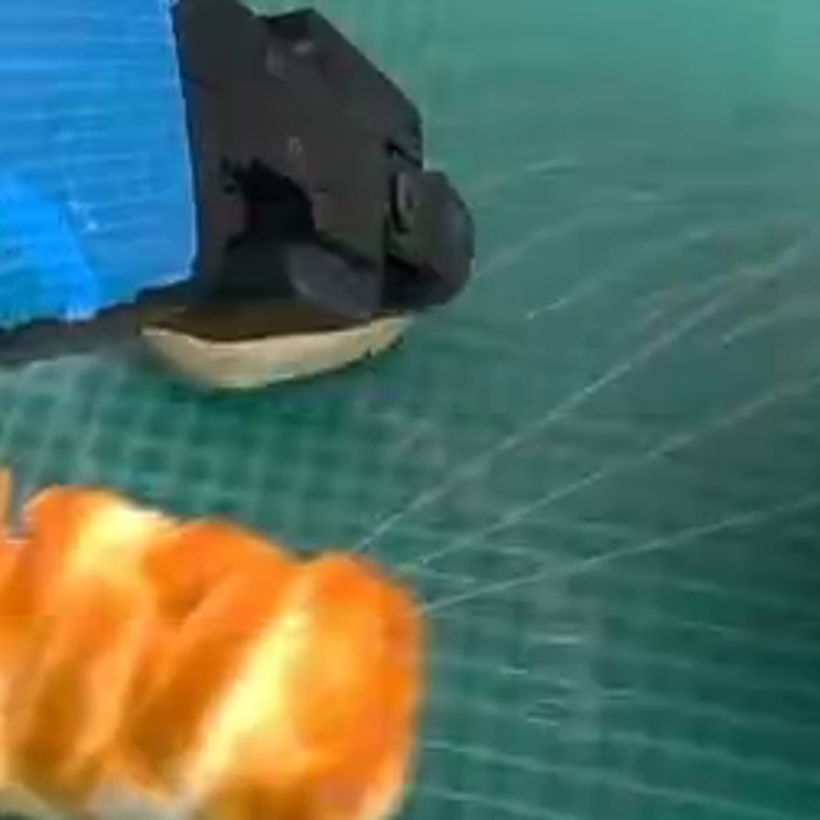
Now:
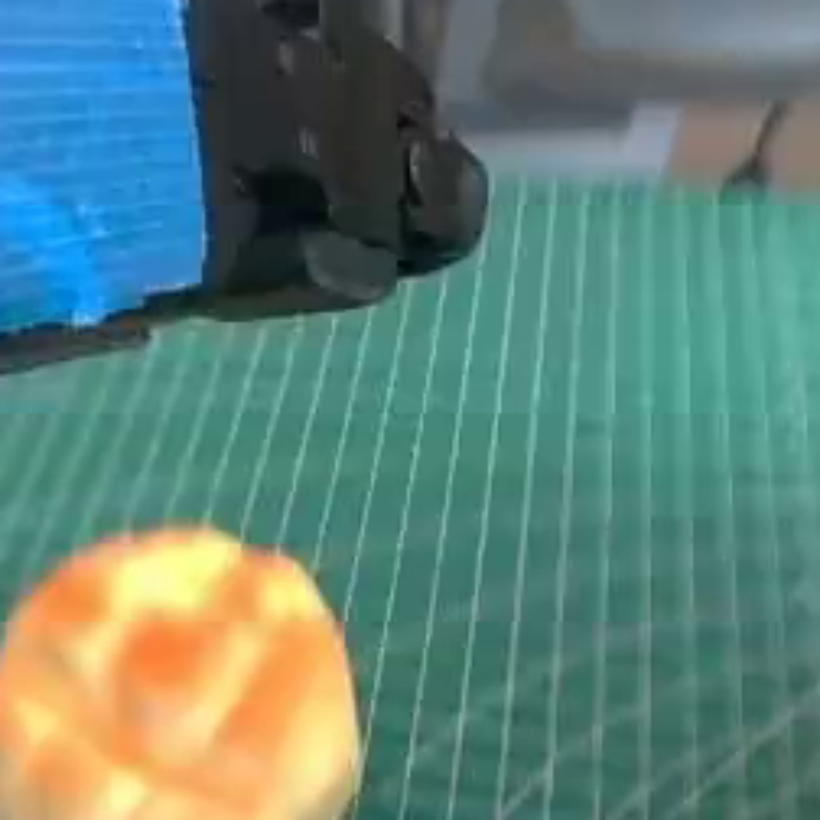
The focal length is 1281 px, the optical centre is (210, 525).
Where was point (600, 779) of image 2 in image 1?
[623, 298]
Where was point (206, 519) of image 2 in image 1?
hidden
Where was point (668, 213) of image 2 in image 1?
out of view
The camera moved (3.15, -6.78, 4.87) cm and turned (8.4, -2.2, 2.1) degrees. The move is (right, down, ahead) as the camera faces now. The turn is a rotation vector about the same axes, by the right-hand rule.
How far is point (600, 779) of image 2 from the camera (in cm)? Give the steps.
In image 1: (623, 298)
Lens distortion: small
With the camera's turn undone = (623, 298) rotated by (-8.4, 2.2, -2.1) degrees = (666, 471)
Parallax in y = 471 - 779 = -308 px
Pixels from centre = 471 - 525 = -54 px
Depth = (focal length * move down - pixels from centre * move ahead) / parallax = (1281 * (-6.78) - (-54) * 4.87) / (-308) = (-8685.18 - (-262.98)) / (-308) = -8422.2 / (-308) = 27.3 cm
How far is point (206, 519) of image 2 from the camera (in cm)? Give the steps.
In image 1: hidden, so can't triangulate
Depth by eye ≈ 32.5 cm
